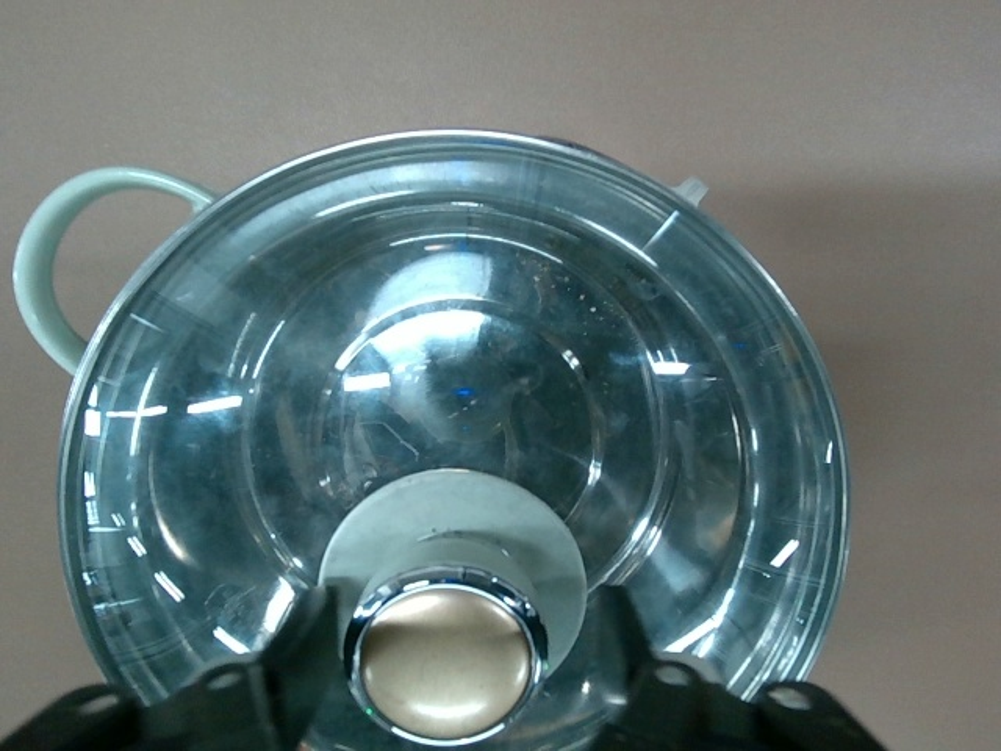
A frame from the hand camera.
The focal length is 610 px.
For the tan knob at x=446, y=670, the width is 3.7cm.
